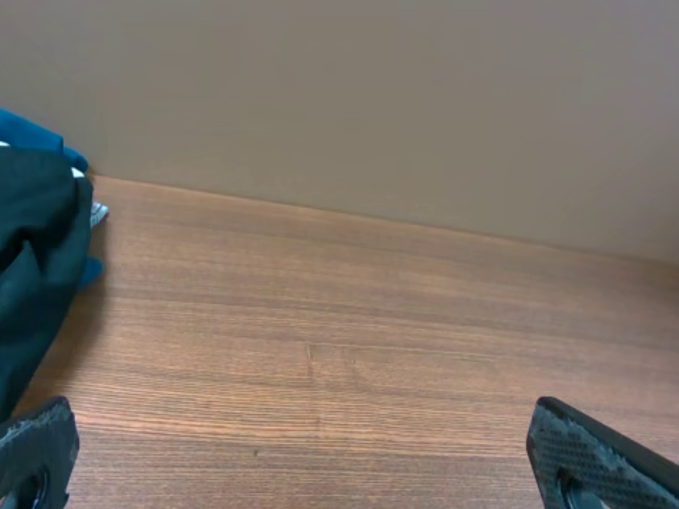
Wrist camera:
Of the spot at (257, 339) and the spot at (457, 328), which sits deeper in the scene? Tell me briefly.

The spot at (457, 328), by depth.

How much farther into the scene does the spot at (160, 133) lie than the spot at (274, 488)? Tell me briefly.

27.4 centimeters, approximately.

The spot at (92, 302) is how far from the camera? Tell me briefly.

It's about 36.6 centimeters away.

